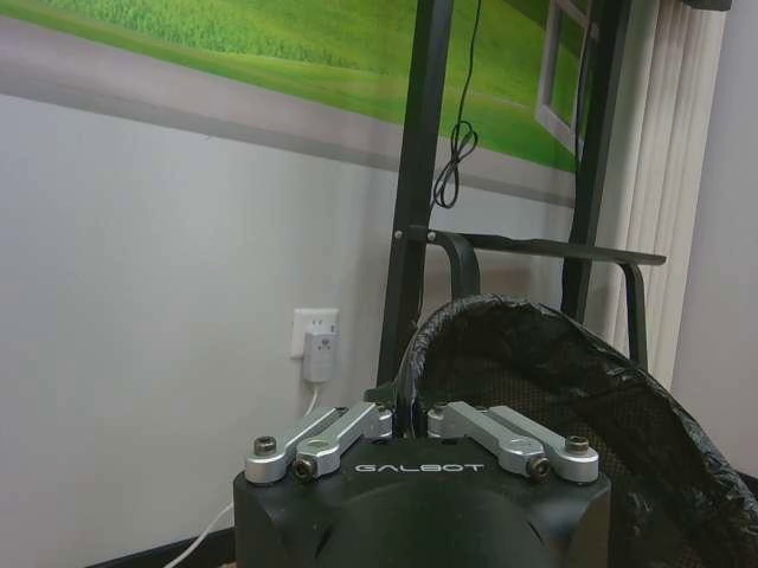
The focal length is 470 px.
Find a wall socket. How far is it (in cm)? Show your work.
Pixel: (312, 320)
Edges: (293, 333), (338, 333)
Apparent size = 338 − 293 = 45 px
Real size ≈ 8.1 cm
Distance = focal length × real size / apparent size = 470 × 8.1 / 45 = 84.6 cm
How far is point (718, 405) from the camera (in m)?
1.256
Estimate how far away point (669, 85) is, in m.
1.103
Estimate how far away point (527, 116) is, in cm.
104.4
